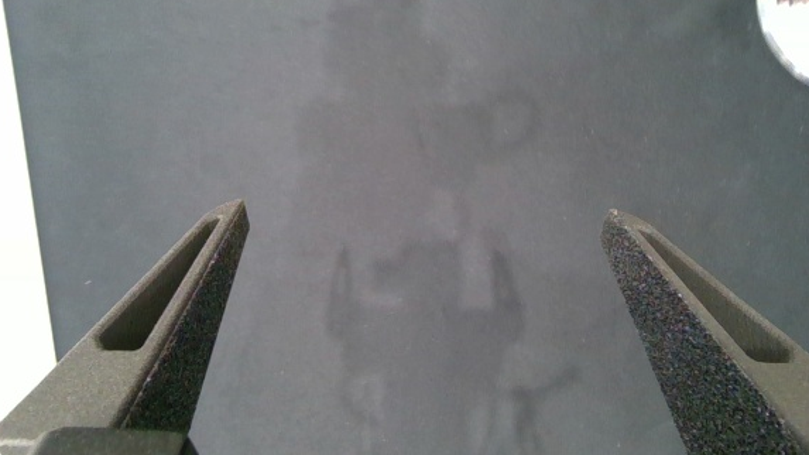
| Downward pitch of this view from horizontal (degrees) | 89 |
